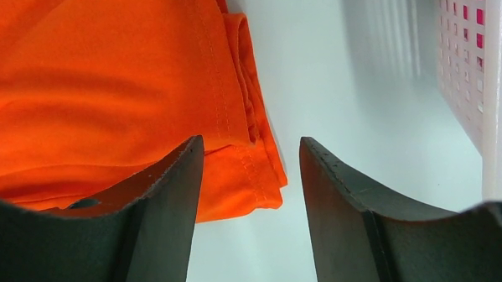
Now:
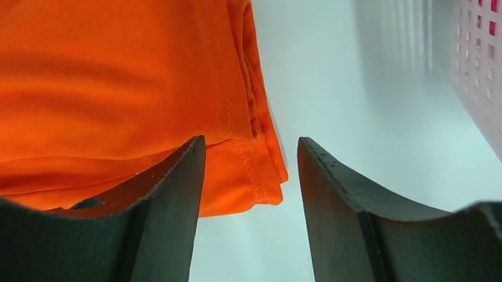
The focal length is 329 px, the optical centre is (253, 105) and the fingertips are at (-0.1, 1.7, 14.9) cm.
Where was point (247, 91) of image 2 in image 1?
[245, 99]
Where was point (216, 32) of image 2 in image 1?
[214, 45]
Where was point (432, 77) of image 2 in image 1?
[421, 82]
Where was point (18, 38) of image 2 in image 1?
[35, 55]
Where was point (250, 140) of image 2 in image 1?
[249, 145]
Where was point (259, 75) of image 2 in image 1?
[256, 85]
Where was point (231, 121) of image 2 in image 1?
[230, 127]
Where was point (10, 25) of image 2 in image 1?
[28, 44]
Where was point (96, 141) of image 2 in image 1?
[106, 149]
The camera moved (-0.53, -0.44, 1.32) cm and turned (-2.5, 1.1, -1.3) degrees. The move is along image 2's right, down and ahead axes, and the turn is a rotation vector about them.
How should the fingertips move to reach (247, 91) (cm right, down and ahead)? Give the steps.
In image 1: (245, 99)
Lens distortion: small
With the camera's turn undone = (245, 99) rotated by (2.5, -1.1, 1.3) degrees = (239, 84)
Disparity in x = 239 - 247 = -8 px, too small to triangulate
Depth by eye ≈ 18.7 cm
Right of the camera = (x - centre x) · depth / focal length = (247 - 253) · 18.7 / 329 = -0.3 cm
Down from the camera = (y - centre y) · depth / focal length = (91 - 105) · 18.7 / 329 = -0.8 cm
Offset = (right, down, depth) - fingertips = (-0.3, -0.8, 18.7) - (-0.1, 1.7, 14.9) = (-0.2, -2.5, 3.8) cm
Would closing now pinch that exact spot? no
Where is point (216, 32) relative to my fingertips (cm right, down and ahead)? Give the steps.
In image 1: (214, 45)
Lens distortion: small
With the camera's turn undone = (214, 45) rotated by (2.5, -1.1, 1.3) degrees = (209, 29)
Disparity in x = 209 - 216 = -7 px, too small to triangulate
Depth by eye ≈ 17.1 cm
Right of the camera = (x - centre x) · depth / focal length = (216 - 253) · 17.1 / 329 = -1.9 cm
Down from the camera = (y - centre y) · depth / focal length = (32 - 105) · 17.1 / 329 = -3.8 cm
Offset = (right, down, depth) - fingertips = (-1.9, -3.8, 17.1) - (-0.1, 1.7, 14.9) = (-1.8, -5.5, 2.2) cm
Would closing now pinch that exact spot? no
